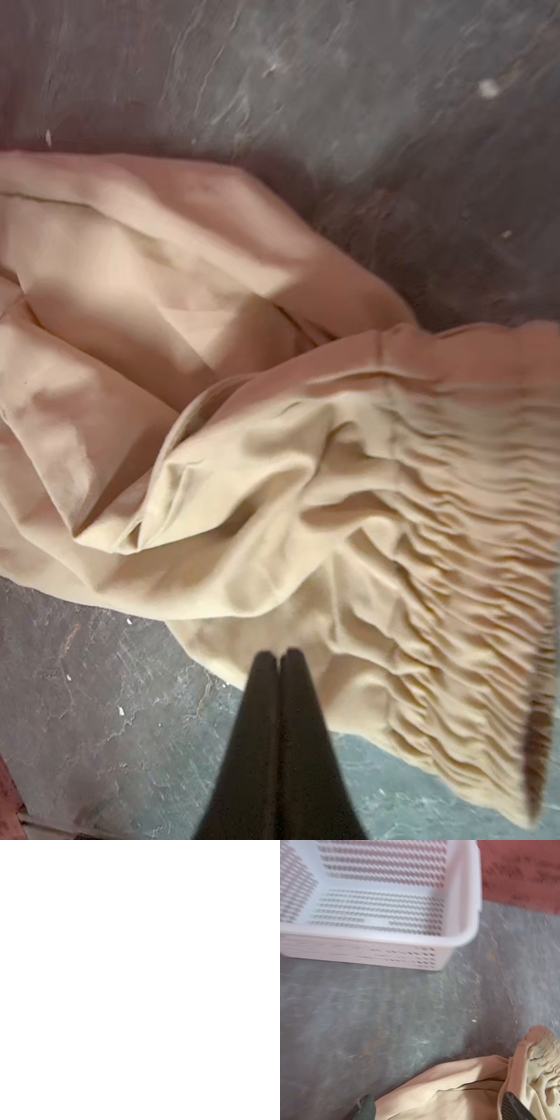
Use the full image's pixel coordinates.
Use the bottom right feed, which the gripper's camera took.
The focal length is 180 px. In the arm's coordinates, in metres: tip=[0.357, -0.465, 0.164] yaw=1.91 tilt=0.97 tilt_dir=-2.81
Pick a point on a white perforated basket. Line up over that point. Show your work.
White perforated basket: at (377, 937)
Where the gripper would land: (435, 1107)
Offset right in the image ~ -0.065 m
Offset up in the image ~ 0.155 m
Image right, in the arm's axes = (cos(yaw), sin(yaw)) = (cos(1.91), sin(1.91)) = (-0.333, 0.943)
Image up, in the arm's axes = (-sin(yaw), cos(yaw)) = (-0.943, -0.333)
Move = offset right * image right + offset up * image up = -0.065 * (-0.333, 0.943) + 0.155 * (-0.943, -0.333) = (-0.125, -0.113) m
Goal = tip + move = (0.357, -0.465) + (-0.125, -0.113) = (0.232, -0.578) m
Distance to move = sqrt((-0.125)**2 + (-0.113)**2) = 0.169 m
Lined up before the move (within 0.02 m)? 0.169 >= 0.02, so no
